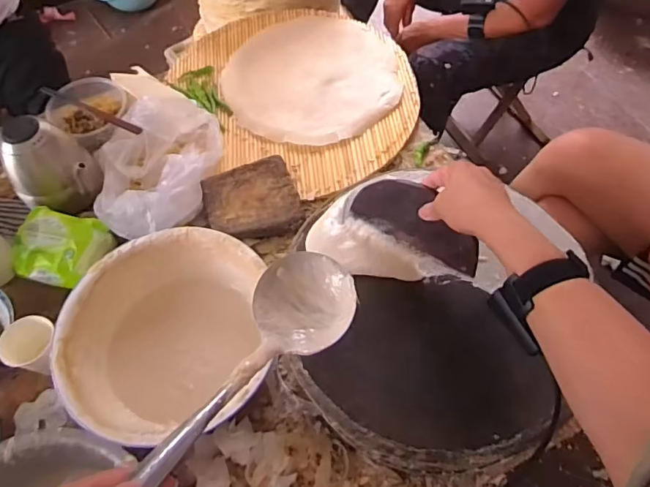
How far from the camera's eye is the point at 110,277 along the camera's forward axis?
67.0 cm

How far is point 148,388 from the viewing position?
657 millimetres

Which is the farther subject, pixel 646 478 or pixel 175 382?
pixel 175 382

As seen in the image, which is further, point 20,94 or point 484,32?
point 20,94

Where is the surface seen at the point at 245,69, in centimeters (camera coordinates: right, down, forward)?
(-15.2, -33.4, 94.6)

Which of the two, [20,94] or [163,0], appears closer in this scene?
[20,94]

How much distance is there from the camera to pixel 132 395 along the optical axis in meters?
0.650

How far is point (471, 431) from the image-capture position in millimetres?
503

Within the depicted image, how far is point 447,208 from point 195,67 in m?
0.684

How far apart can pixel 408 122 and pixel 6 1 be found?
991 mm

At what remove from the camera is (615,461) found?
0.352 metres

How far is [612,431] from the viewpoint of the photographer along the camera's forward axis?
0.355 metres

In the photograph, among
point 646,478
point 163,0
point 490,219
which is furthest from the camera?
point 163,0

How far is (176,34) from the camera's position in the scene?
1.714m

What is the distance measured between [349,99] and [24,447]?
711 mm

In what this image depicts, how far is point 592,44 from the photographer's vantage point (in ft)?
4.605

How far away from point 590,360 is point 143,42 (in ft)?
5.623

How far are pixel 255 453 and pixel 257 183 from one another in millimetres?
417

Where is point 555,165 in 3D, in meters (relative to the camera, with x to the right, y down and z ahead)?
(0.338, -0.114, 0.725)

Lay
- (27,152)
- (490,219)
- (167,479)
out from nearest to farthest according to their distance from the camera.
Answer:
1. (167,479)
2. (490,219)
3. (27,152)

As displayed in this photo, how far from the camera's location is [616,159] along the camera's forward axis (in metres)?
0.665

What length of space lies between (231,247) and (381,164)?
312 mm

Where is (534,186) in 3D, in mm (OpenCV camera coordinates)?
(320, -87, 757)
